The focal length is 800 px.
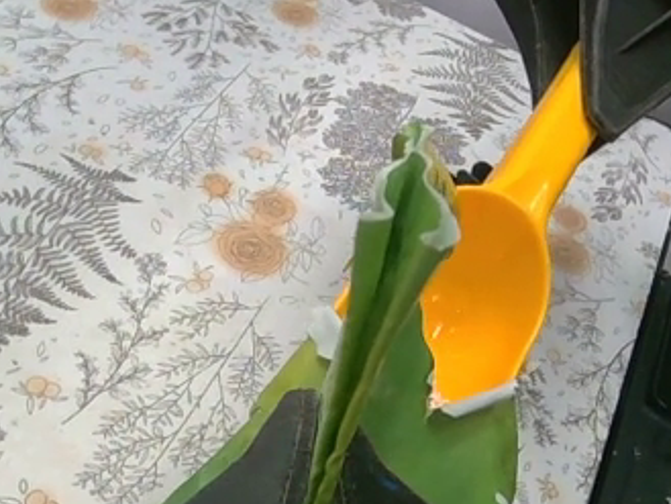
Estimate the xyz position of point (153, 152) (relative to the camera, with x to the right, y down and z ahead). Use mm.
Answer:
(-117, -64, 521)

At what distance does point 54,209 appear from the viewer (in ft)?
1.526

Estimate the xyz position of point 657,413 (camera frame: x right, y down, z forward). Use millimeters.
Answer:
(194, 97, 476)

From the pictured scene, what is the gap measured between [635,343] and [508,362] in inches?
12.23

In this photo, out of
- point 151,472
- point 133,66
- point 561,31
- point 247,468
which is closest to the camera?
point 247,468

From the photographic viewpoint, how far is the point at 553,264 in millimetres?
547

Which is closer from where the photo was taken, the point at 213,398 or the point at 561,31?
the point at 561,31

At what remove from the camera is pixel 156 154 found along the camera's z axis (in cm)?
52.0

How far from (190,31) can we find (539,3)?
0.348m

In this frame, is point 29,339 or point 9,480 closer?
point 9,480

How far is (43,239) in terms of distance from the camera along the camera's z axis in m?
0.447

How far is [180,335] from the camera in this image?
1.395ft

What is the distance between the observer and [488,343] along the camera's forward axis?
0.830 ft

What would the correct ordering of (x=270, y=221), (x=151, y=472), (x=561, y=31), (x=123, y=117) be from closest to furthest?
(x=561, y=31)
(x=151, y=472)
(x=270, y=221)
(x=123, y=117)

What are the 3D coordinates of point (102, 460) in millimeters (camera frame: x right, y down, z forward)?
(-109, 97, 365)

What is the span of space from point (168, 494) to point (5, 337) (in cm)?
11.8

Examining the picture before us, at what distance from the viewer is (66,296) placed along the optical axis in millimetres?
424

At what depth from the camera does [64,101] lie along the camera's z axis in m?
0.533

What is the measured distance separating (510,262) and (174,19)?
452 mm

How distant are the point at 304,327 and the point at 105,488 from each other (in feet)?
0.476

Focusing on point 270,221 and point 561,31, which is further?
point 270,221

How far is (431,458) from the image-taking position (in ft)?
0.604

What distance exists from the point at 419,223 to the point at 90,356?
0.329 meters
